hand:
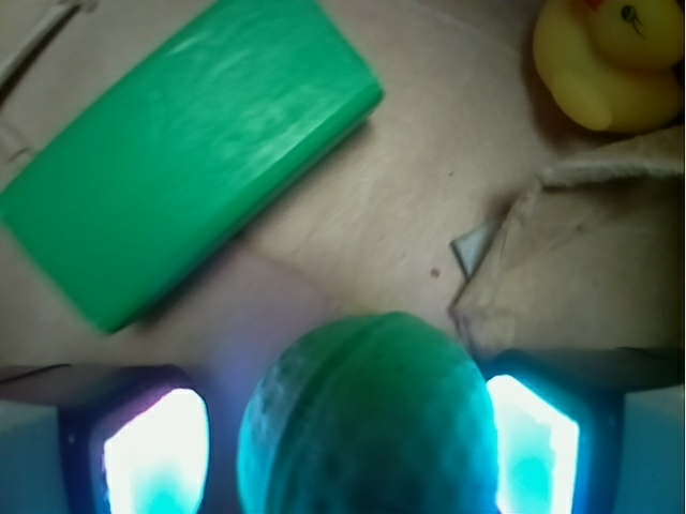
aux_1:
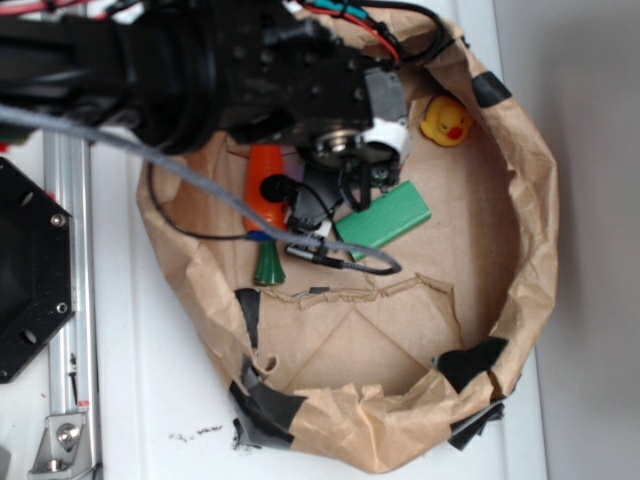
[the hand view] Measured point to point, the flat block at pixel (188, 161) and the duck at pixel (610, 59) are 8 cm apart.
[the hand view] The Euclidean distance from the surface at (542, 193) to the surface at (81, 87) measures 10 cm.
